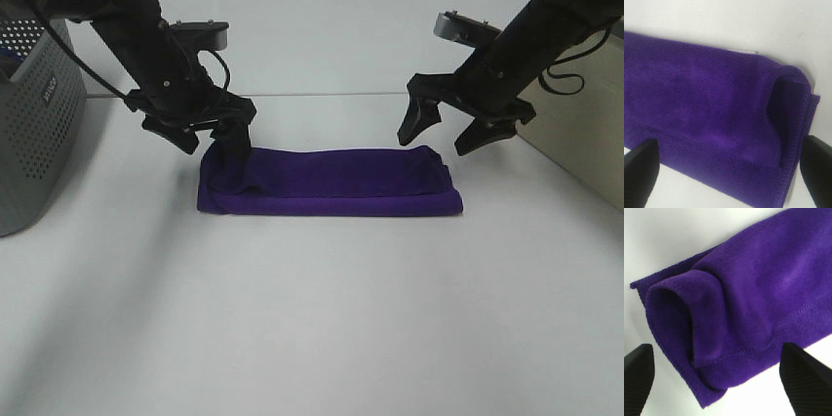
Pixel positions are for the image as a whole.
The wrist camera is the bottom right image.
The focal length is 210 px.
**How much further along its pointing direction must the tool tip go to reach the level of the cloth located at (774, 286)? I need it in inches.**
about 3.1 inches

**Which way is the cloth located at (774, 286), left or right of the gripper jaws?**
right

